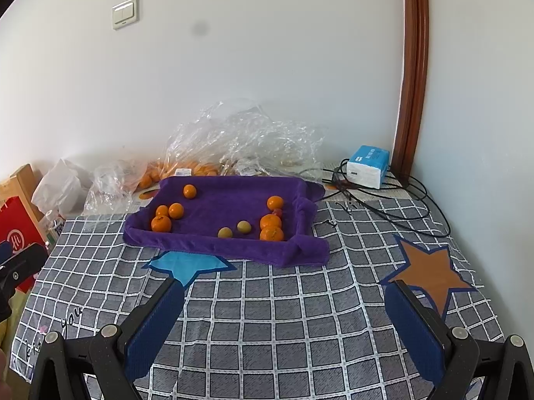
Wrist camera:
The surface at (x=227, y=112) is 145 millimeters above the tabletop.
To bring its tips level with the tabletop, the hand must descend 194 millimeters.
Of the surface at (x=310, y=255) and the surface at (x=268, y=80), the surface at (x=268, y=80) is higher.
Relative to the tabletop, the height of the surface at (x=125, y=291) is 0 millimeters.
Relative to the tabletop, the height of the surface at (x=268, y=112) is 136 millimeters.
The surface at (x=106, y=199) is 33 millimeters above the tabletop.
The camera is 303 millimeters above the tabletop.
